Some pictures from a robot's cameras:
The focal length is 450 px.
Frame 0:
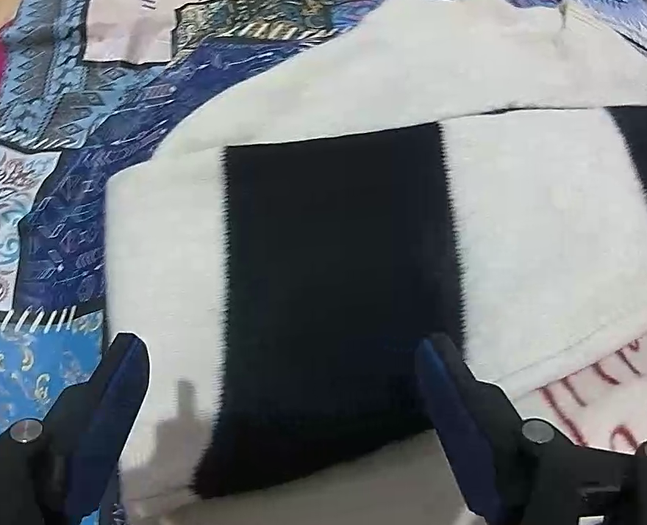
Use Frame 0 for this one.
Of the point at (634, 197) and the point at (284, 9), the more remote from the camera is the point at (284, 9).
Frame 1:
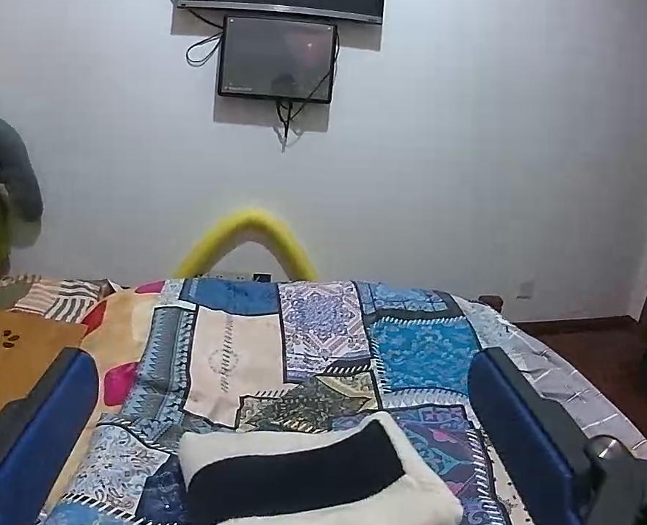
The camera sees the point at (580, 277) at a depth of 204 cm.
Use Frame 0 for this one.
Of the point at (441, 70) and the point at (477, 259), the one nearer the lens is the point at (477, 259).
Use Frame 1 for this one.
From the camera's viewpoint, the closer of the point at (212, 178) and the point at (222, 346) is the point at (222, 346).
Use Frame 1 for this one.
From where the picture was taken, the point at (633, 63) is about 170 cm away.
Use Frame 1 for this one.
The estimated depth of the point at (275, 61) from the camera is 142 cm.
